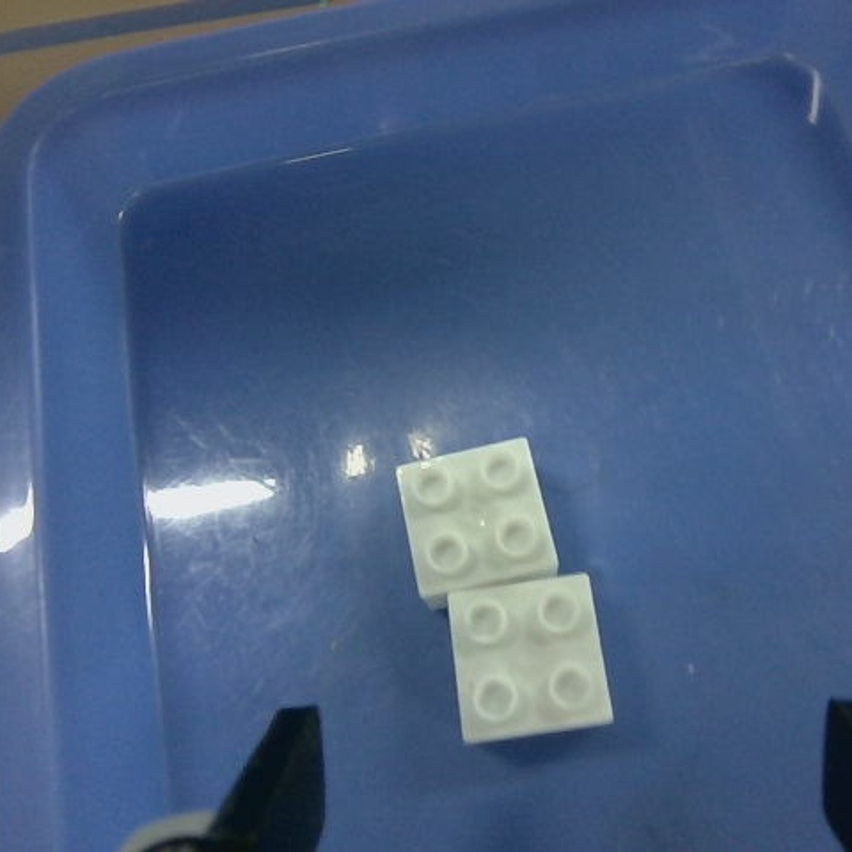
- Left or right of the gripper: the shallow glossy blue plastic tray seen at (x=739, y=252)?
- right
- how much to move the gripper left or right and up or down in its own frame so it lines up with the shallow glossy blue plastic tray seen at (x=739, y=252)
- right: 5.4 centimeters and up: 9.8 centimeters
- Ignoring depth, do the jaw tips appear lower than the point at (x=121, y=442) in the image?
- yes
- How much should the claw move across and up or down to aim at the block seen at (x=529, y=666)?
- left: 0.7 centimeters and up: 0.4 centimeters
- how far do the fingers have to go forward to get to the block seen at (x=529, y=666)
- around 1.9 centimeters
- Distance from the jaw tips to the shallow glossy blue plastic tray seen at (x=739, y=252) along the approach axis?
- around 8.6 centimeters
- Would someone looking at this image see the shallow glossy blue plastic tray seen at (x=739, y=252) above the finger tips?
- yes
